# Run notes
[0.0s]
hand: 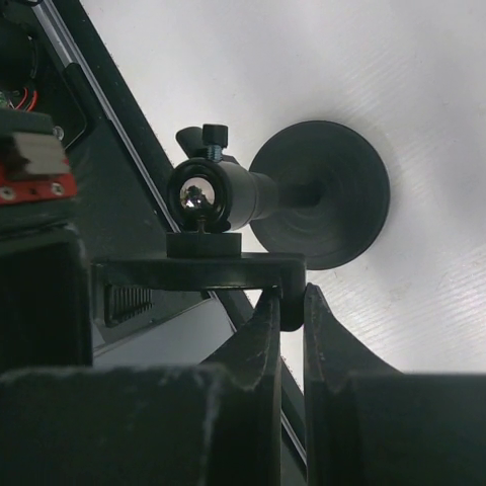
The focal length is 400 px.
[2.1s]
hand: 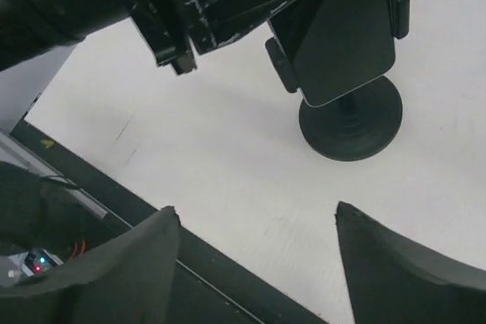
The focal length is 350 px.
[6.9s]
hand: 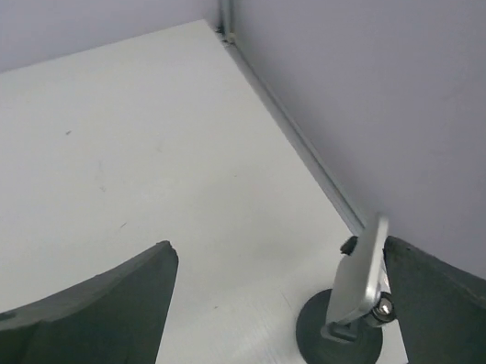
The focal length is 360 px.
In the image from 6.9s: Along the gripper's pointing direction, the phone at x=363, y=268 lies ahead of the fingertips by 46mm.
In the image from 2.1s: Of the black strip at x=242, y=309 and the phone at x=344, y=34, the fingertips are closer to the phone.
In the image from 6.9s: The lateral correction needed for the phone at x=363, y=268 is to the right.
